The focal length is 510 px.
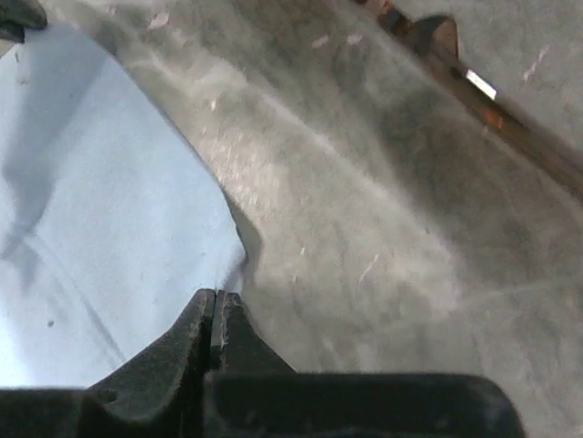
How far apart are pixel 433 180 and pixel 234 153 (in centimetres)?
5.6

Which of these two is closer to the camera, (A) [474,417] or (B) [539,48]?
(A) [474,417]

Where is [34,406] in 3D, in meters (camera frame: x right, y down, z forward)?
(-0.016, 0.012, 0.031)

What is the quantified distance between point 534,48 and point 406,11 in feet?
0.102

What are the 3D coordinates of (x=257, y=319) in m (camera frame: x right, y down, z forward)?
(-0.011, 0.031, 0.153)

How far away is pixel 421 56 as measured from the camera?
0.434ft

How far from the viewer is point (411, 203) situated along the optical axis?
0.447ft

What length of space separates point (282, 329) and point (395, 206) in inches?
1.92

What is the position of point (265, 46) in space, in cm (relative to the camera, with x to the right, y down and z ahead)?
(-0.8, -4.8, 14.5)

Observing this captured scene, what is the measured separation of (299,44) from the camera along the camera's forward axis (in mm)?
142

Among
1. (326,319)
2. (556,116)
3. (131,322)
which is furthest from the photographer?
(131,322)

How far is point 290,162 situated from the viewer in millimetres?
146

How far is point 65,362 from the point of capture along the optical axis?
17.8cm

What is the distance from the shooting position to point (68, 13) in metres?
0.165

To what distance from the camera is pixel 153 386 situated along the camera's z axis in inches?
2.95

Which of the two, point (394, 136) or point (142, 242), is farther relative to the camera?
point (142, 242)

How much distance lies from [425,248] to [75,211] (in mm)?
115

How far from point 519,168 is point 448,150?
0.017 meters

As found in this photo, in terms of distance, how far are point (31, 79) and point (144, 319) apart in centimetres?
9.4

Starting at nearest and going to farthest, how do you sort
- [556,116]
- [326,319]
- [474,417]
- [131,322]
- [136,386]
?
[474,417], [136,386], [556,116], [326,319], [131,322]

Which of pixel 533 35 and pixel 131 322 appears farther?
pixel 131 322

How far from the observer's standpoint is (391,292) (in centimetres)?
14.0

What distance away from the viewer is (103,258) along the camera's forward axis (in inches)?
6.64
